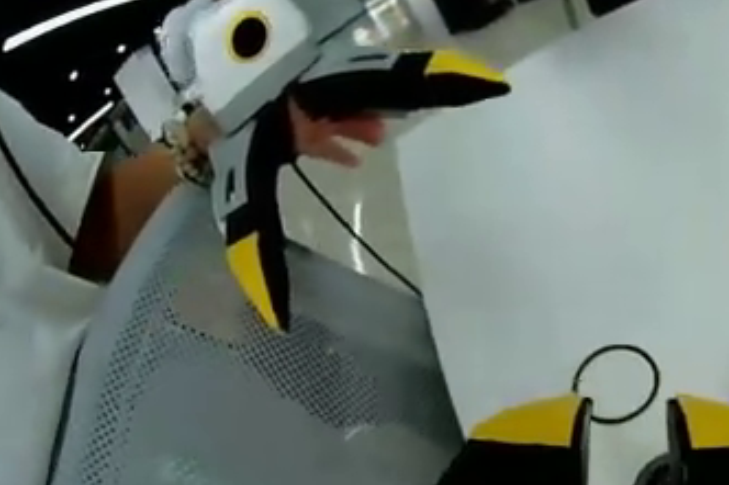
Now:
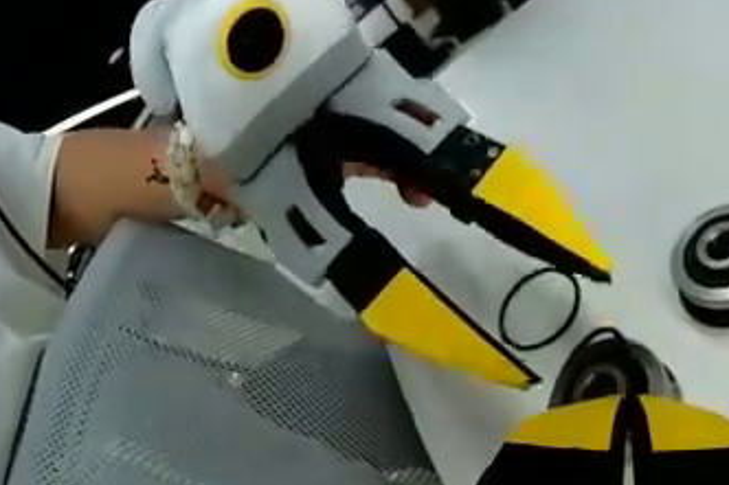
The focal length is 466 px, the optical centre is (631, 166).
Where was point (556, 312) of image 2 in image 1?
[635, 392]
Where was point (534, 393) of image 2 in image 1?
[603, 466]
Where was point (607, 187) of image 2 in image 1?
[695, 277]
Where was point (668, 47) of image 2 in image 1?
out of view
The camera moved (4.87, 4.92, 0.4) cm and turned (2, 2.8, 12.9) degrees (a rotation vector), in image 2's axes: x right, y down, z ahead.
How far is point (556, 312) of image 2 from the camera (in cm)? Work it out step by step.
Match in image 1: (635, 392)
Lens distortion: too large to triangulate
Depth by eye ≈ 19.4 cm
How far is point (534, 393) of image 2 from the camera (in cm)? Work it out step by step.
Match in image 1: (603, 466)
Lens distortion: too large to triangulate
Depth by eye ≈ 16.8 cm
